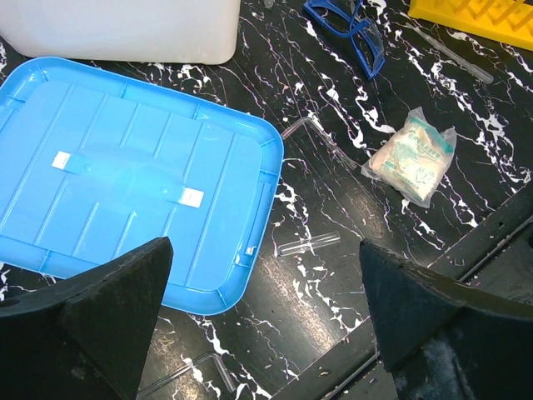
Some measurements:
1. The loose tube seen at 308,244 left of gripper?
No
2. In the frame, which way do you look from the wad seen at 412,157 to find the loose tube seen at 308,244: down or up?
Down
3. Which horizontal direction in the frame should the gripper slide to get away from the blue lid seen at 125,175?
Right
4. Along the horizontal axis, does the gripper sit right of the wad seen at 412,157?
No
5. In the camera image, is the blue lid seen at 125,175 up or down from the loose tube seen at 308,244?
Up
